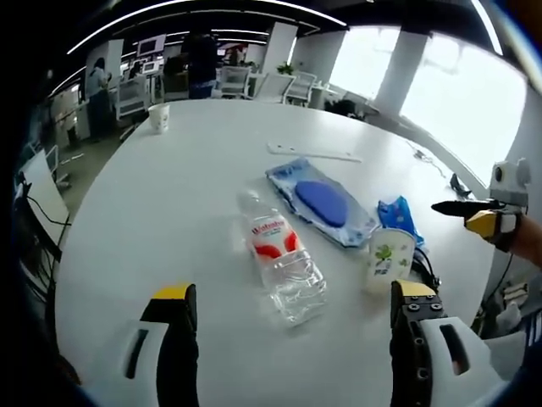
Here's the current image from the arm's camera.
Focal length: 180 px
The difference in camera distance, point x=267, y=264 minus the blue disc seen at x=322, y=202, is -5.5 in.
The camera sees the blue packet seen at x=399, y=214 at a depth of 12.9 in.
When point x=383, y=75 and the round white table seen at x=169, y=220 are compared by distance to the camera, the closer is the round white table seen at x=169, y=220.
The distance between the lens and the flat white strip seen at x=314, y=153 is 18.6 in.
